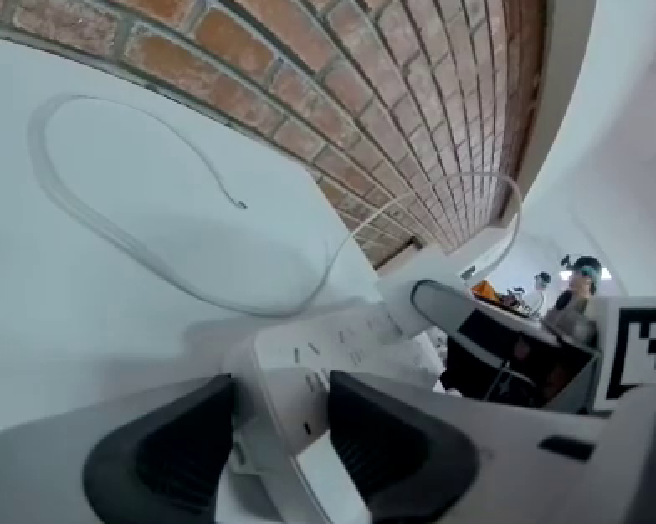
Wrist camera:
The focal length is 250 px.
<question>How much more remote from the camera is the surface at <149, 210> than the surface at <253, 429>, in m? No need to be exact. Just the number.</question>
<answer>0.04</answer>
<question>Give a pixel on the power strip, and its distance along the optical axis in m.</question>
<answer><335, 347>, 0.12 metres</answer>
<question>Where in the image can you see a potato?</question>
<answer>not in frame</answer>
